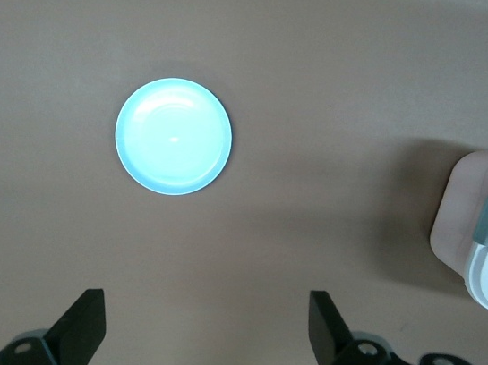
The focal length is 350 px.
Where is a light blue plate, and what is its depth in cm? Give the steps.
Pixel: (173, 135)
Edges: (132, 95), (214, 177)
Apparent size = sqrt((214 - 132)**2 + (177 - 95)**2) = 116 px
Real size ~ 18.4 cm
Distance = focal length * real size / apparent size = 350 * 18.4 / 116 = 55.5 cm
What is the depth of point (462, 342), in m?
0.628
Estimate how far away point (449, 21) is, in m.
0.542
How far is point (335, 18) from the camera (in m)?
0.541
